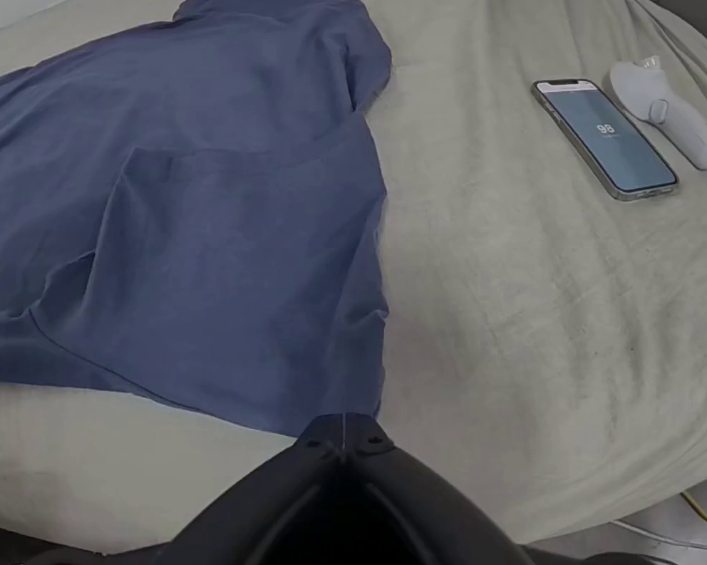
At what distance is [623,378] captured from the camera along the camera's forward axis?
17.8 centimetres

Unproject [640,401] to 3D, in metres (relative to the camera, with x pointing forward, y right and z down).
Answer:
(0.171, 0.148, 0.064)

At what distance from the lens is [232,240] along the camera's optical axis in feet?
0.730

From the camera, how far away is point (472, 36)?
36.1cm

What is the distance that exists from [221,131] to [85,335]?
181 millimetres

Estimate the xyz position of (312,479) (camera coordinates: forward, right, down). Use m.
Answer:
(0.081, -0.009, 0.043)

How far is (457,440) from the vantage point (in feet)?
0.563

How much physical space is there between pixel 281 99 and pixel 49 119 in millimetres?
265

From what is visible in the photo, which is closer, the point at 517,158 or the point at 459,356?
the point at 459,356

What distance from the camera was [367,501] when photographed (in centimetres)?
8.0

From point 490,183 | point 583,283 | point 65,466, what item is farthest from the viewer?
point 490,183

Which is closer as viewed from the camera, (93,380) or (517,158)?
(93,380)

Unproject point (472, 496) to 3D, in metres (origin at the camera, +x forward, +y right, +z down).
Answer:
(0.159, 0.052, 0.095)

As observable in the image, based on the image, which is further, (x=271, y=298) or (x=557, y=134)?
(x=557, y=134)

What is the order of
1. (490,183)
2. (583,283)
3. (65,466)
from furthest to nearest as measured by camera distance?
1. (490,183)
2. (583,283)
3. (65,466)

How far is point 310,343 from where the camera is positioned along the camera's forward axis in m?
0.194

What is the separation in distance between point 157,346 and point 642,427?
0.829 feet

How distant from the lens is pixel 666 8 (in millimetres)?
385

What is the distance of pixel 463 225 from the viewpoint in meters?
0.234

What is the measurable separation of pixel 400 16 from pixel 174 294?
1.313 feet

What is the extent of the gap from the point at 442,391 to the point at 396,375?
0.077 feet

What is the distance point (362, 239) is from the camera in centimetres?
22.1

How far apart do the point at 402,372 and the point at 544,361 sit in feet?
0.237
